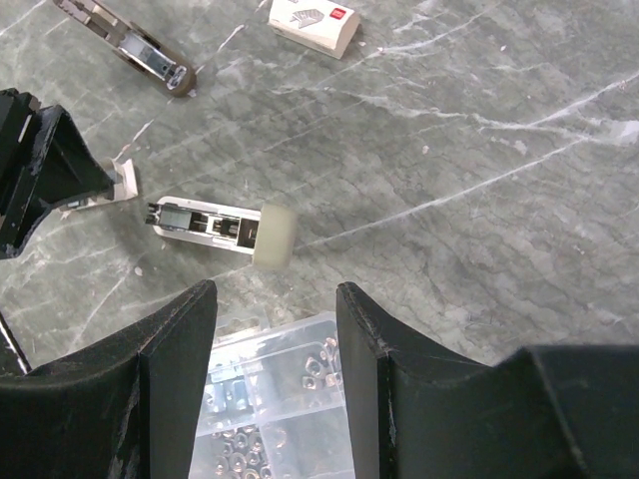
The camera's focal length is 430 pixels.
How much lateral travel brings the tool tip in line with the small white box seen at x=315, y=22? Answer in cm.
Right by 1.9 cm

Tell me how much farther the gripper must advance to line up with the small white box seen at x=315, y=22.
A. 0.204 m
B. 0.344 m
A. 0.204 m

